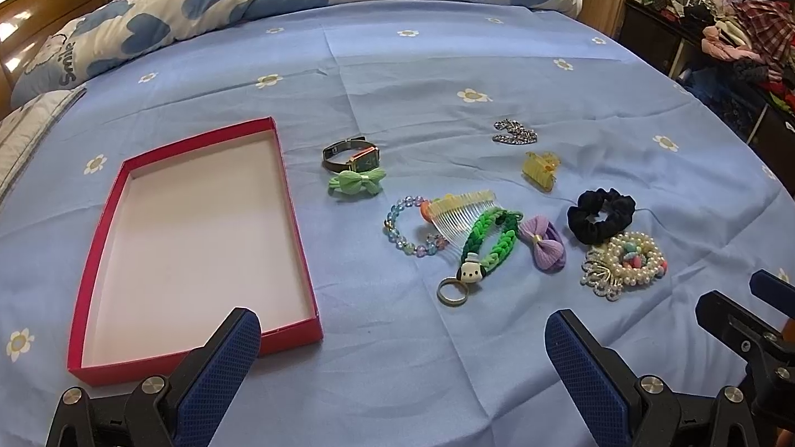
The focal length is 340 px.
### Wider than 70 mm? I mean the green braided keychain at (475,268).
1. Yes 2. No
2.

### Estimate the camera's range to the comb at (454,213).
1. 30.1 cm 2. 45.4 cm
1.

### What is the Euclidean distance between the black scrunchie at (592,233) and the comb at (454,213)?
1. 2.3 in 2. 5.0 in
2.

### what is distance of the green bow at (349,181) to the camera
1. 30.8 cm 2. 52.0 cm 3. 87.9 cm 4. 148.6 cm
1.

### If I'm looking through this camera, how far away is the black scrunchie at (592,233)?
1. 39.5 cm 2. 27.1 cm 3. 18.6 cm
2.

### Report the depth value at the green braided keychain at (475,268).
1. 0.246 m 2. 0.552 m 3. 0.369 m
1.

